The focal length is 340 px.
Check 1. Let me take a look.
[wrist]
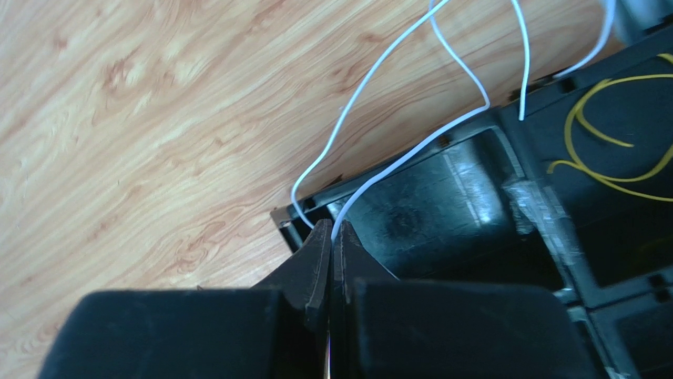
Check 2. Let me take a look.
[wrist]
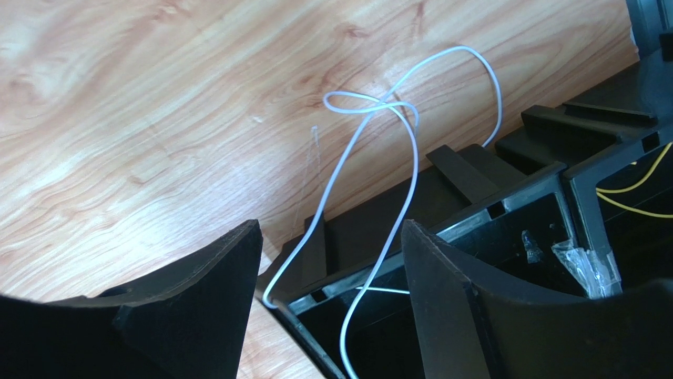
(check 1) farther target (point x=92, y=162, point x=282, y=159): Point x=92, y=162
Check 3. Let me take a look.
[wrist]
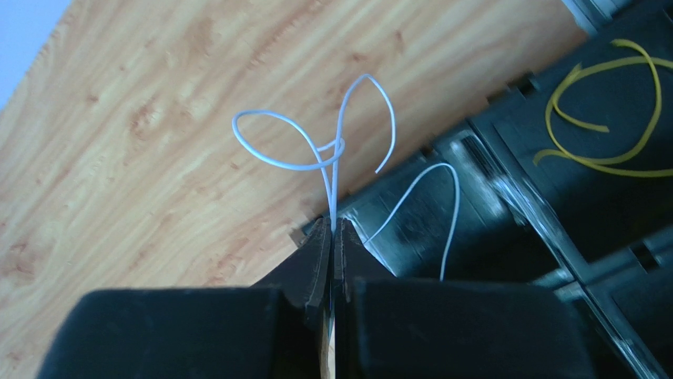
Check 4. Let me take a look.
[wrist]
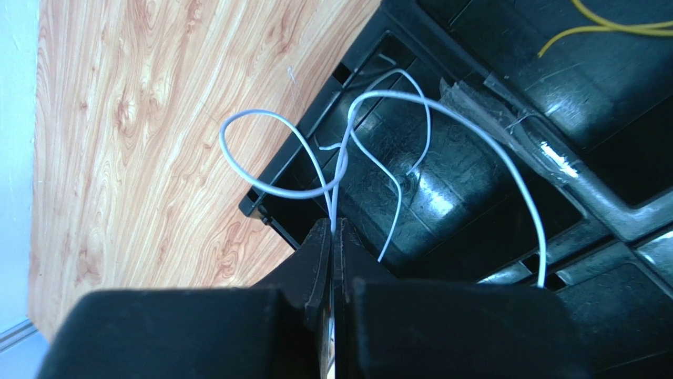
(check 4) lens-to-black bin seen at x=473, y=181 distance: 8.3 inches
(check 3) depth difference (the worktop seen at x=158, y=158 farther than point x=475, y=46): 4.2 inches
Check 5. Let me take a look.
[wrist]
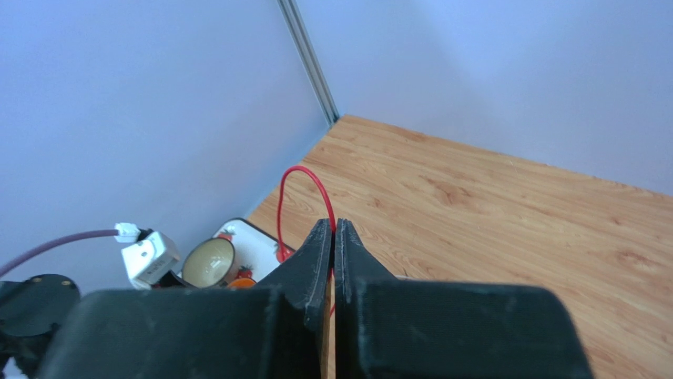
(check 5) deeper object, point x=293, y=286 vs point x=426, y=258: Point x=426, y=258
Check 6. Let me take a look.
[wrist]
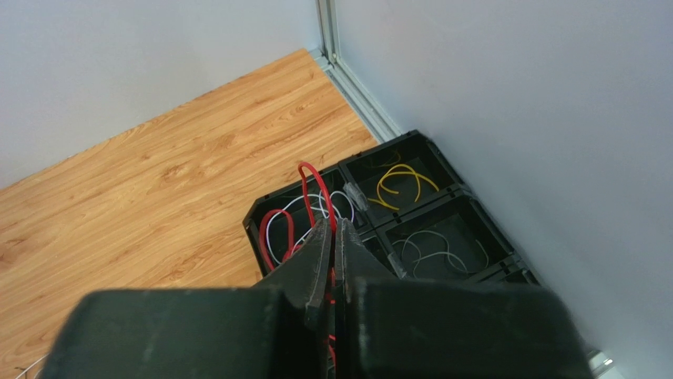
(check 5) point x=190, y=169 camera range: 31.5 inches
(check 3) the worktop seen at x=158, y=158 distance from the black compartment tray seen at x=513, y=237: 14.3 inches
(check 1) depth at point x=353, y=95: 10.9 inches
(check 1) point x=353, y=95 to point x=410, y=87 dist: 1.8 inches
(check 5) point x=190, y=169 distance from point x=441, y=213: 22.9 inches
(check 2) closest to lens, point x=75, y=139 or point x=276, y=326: Point x=75, y=139
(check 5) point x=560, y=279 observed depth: 22.0 inches
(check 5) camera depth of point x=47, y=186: 24.2 inches
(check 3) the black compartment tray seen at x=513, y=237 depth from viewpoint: 10.9 inches
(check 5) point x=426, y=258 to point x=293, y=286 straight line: 24.6 inches
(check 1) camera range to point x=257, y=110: 11.8 inches
